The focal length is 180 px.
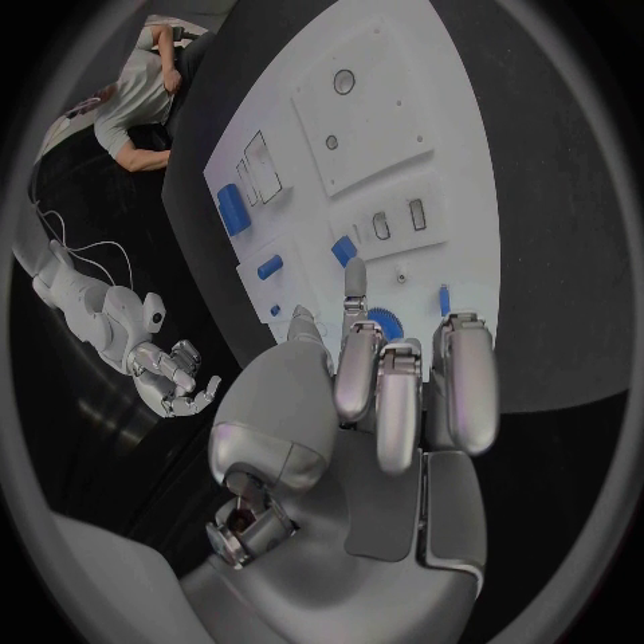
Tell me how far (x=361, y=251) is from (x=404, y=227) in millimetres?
49

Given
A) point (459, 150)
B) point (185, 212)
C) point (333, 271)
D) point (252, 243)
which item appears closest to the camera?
point (459, 150)

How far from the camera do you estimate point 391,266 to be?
18.2 cm

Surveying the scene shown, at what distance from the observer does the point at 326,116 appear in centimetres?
13.5

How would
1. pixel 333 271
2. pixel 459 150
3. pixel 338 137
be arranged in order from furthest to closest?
pixel 333 271 → pixel 338 137 → pixel 459 150

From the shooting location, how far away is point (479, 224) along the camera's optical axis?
120mm

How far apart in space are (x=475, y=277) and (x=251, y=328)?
1.299 feet

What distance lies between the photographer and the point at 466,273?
0.14 metres

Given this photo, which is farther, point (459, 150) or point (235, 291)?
point (235, 291)

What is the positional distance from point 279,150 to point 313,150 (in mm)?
50

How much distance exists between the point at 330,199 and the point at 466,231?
0.451 feet

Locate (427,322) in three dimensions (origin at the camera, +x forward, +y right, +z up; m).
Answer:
(0.189, 0.116, 0.000)

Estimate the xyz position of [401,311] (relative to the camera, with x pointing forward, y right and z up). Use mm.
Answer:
(199, 88, 10)

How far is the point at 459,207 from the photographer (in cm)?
12.4

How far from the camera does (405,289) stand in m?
0.18

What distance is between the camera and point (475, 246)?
0.427 feet

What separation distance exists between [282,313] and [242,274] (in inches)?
3.65

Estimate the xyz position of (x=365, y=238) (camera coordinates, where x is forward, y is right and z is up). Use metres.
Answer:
(0.177, 0.041, 0.068)

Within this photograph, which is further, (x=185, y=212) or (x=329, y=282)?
(x=185, y=212)

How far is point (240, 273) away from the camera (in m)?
0.29

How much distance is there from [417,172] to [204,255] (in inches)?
17.01

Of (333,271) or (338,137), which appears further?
(333,271)

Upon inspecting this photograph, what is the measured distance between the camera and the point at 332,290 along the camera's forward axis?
9.20 inches
